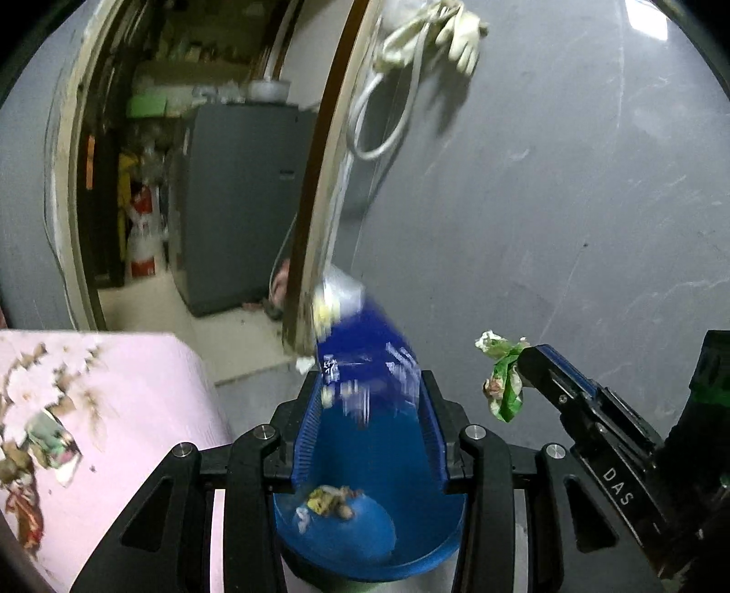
1. Compare the depth of pixel (247, 309) and the grey wall near (569, 205); which is closer to the camera?
Options: the grey wall near (569, 205) | pixel (247, 309)
the grey wall near (569, 205)
2. 0.4m — is pixel (492, 261) closer than that to the camera?
Options: No | Yes
No
3. I want to know how far the blue snack wrapper near (366, 360) is from the camera.
Options: 0.256m | 0.120m
0.120m
4. Is pixel (341, 327) or pixel (269, 207) the nearer one?
Options: pixel (341, 327) | pixel (269, 207)
pixel (341, 327)
5. Straight-line distance, the blue snack wrapper near (366, 360) to pixel (247, 309)?
Options: 0.702m | 0.246m | 1.186m | 0.416m
1.186m
